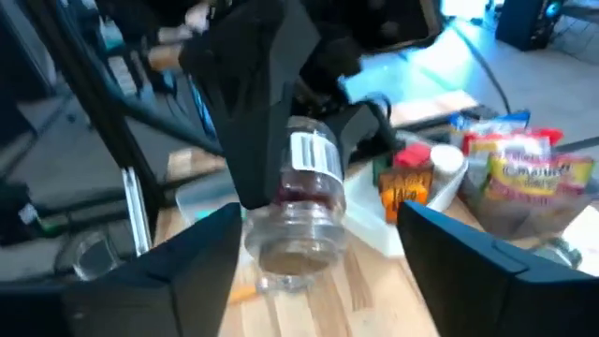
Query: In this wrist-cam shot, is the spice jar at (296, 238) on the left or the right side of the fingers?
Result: left
